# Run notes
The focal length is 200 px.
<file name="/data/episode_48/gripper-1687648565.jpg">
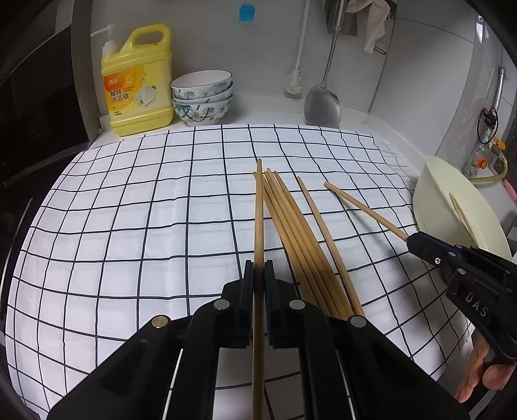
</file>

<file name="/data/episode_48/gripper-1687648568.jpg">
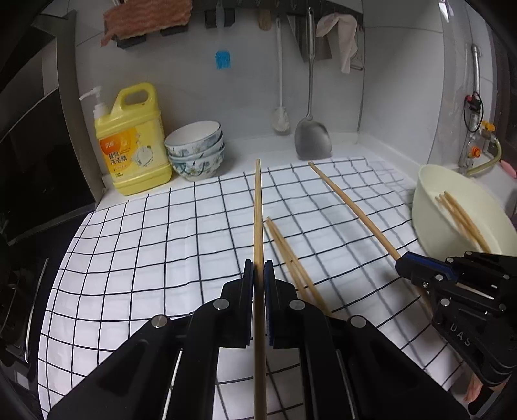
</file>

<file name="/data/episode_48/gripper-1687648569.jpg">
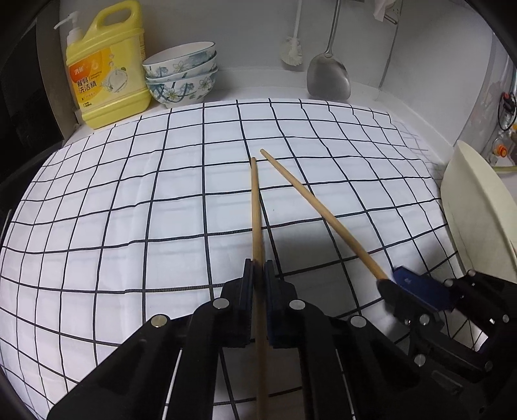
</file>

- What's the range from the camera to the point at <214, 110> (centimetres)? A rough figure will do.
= 23
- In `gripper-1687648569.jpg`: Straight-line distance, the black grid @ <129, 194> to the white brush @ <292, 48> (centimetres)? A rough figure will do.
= 37
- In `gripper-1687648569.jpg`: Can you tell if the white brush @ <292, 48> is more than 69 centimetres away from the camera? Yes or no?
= no
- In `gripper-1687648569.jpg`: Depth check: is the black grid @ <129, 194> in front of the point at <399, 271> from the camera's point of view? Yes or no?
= no
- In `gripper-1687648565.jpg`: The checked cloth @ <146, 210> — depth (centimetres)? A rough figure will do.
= 20
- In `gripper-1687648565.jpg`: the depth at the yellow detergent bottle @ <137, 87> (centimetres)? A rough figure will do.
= 25
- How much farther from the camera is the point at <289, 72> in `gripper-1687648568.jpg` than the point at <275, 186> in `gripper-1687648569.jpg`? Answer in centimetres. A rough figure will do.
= 20
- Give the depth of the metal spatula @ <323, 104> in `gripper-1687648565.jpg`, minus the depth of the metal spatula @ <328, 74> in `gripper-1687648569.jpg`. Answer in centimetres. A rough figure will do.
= 9
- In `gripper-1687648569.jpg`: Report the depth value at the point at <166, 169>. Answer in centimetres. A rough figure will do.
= 18
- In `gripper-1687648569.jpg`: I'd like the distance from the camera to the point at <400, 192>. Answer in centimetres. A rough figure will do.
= 19
